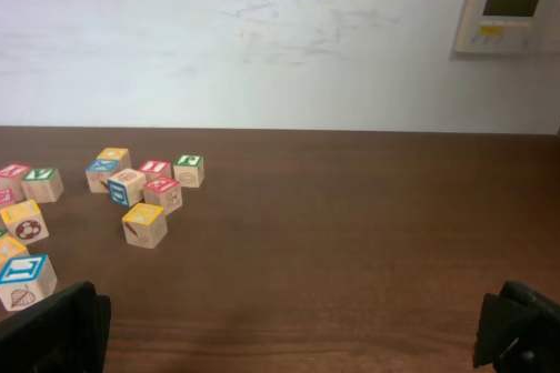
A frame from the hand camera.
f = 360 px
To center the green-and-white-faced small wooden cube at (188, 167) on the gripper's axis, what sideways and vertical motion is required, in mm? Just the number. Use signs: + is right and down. [-110, 108]
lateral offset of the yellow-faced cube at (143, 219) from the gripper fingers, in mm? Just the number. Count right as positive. -130
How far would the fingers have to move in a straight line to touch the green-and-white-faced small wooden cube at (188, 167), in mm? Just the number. 371
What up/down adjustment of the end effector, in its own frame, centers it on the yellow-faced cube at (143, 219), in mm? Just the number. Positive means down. 116
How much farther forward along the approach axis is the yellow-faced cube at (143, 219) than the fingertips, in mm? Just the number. 227
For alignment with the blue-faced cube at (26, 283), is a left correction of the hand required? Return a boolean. True
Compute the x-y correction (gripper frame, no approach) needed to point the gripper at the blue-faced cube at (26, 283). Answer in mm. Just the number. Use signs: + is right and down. [-195, 123]
